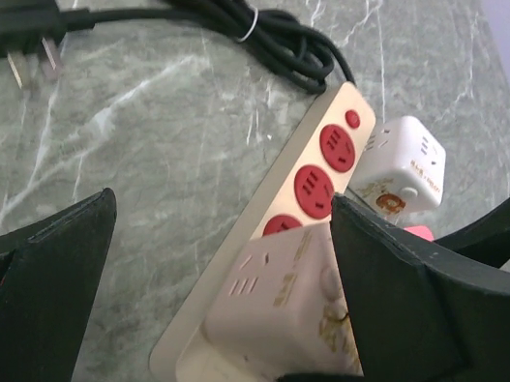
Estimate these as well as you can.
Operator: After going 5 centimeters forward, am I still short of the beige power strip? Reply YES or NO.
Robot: YES.
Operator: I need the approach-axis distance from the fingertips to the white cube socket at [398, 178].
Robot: 8.7 centimeters.
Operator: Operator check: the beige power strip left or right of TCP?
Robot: Right.
